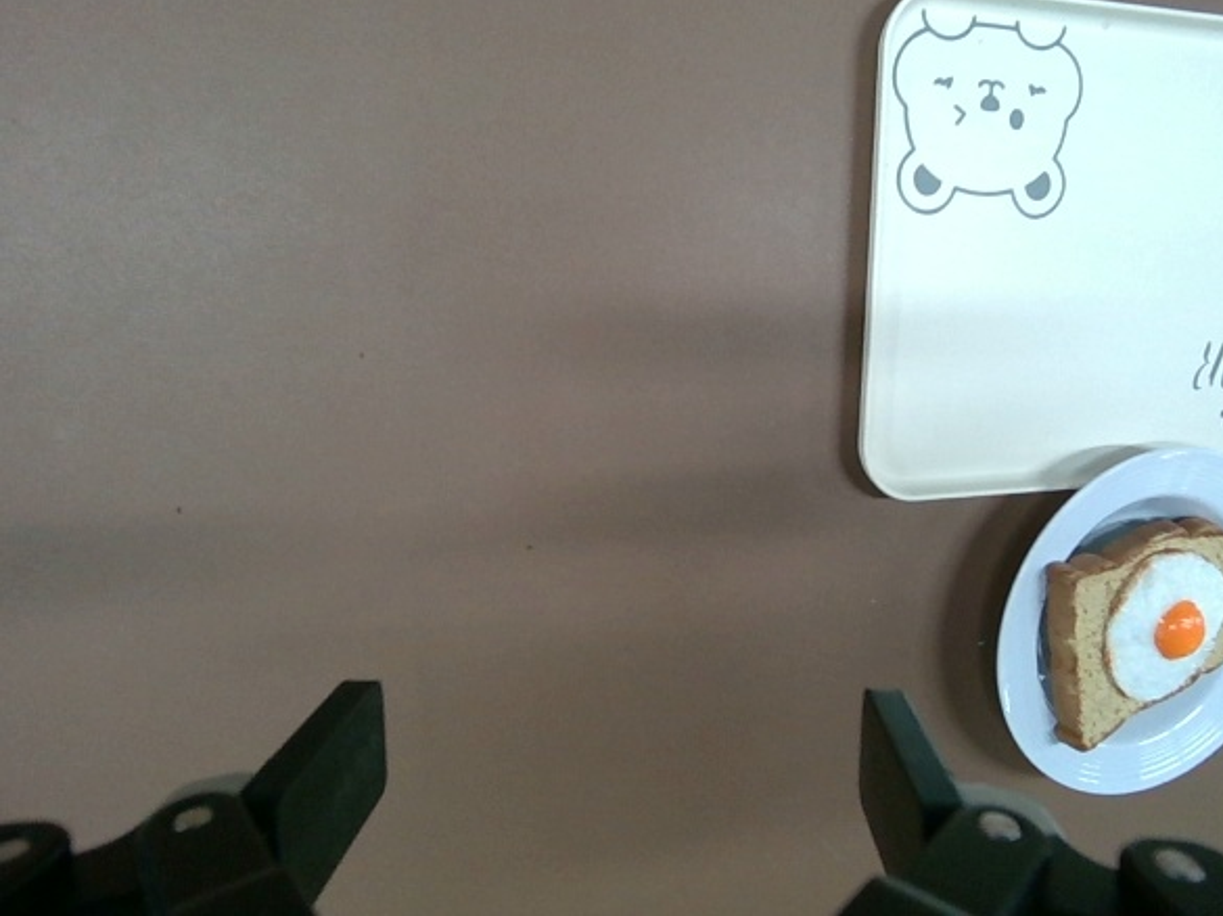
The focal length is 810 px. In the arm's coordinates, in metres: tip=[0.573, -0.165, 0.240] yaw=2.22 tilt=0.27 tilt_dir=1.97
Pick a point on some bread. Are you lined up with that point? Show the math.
Bread: at (1090, 590)
Going straight down, the gripper lands at: (523, 477)
Error right in the image ≈ 0.304 m
Error up in the image ≈ -0.080 m
Image right, in the arm's axes = (cos(yaw), sin(yaw)) = (cos(2.22), sin(2.22)) = (-0.605, 0.797)
Image up, in the arm's axes = (-sin(yaw), cos(yaw)) = (-0.797, -0.605)
Move = error right × image right + error up × image up = 0.304 × (-0.605, 0.797) + (-0.080) × (-0.797, -0.605) = (-0.120, 0.291) m
Goal = tip + move = (0.573, -0.165) + (-0.120, 0.291) = (0.453, 0.126) m
Length of the move = √((-0.120)² + 0.291²) = 0.315 m
Lined up (within 0.02 m)? 0.315 ≥ 0.02, so no
